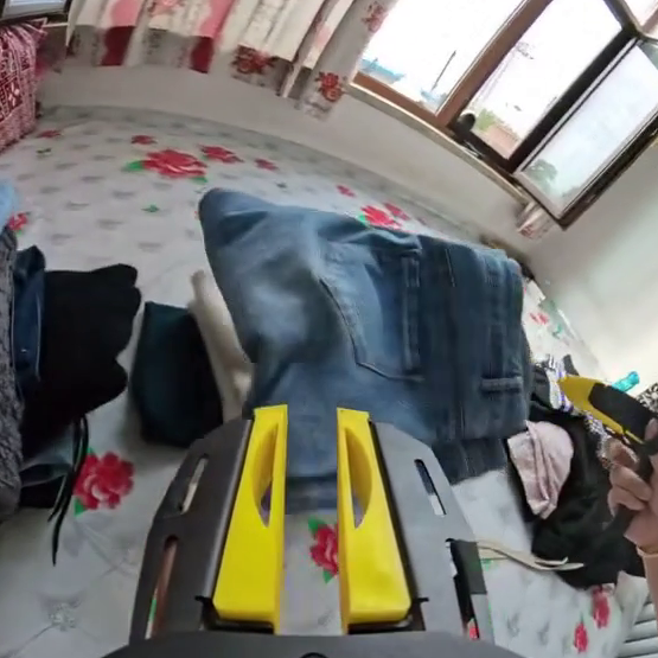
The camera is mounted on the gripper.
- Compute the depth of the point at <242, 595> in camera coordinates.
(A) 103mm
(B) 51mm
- B
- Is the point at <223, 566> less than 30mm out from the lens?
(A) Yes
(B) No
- B
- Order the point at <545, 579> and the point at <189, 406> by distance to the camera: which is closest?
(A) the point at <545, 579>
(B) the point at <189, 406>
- B
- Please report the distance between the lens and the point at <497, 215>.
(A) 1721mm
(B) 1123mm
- A
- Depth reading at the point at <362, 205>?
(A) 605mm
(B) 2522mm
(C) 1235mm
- C
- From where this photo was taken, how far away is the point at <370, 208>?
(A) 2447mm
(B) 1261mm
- B
